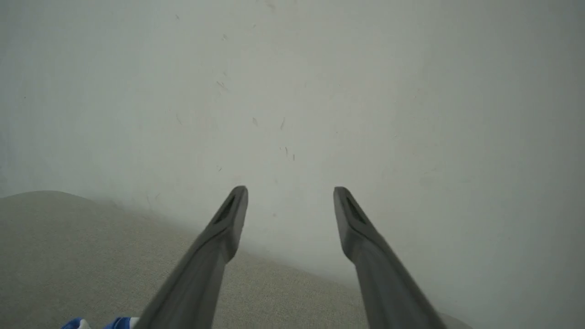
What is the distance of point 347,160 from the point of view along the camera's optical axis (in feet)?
1.455

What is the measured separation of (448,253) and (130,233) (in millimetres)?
636

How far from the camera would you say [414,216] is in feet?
1.446

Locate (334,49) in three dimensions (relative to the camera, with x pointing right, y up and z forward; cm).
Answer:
(7.7, 19.7, 39.1)

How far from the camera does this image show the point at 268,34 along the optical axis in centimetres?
41.4

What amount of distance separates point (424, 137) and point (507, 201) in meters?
0.187

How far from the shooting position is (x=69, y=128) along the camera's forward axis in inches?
25.86

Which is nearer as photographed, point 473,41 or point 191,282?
point 191,282

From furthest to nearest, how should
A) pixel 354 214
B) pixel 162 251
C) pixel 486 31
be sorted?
pixel 162 251 → pixel 486 31 → pixel 354 214

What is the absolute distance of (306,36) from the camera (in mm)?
398

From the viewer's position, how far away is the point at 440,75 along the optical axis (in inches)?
14.19

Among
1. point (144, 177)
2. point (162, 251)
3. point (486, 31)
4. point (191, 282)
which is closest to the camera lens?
point (191, 282)

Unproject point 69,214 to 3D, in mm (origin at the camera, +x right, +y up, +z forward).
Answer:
(-460, -108, 460)

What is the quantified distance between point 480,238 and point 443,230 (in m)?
0.065

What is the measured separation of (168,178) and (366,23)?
57.5cm

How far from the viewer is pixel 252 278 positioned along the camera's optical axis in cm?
39.3

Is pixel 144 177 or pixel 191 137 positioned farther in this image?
pixel 144 177

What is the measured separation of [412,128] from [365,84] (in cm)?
11.1

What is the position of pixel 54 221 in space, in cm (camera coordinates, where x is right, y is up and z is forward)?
(-46.1, -11.6, 42.6)

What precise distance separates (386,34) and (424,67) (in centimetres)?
8.2

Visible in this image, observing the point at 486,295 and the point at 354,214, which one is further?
the point at 486,295

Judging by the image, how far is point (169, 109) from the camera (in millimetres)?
527

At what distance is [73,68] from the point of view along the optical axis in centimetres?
58.1
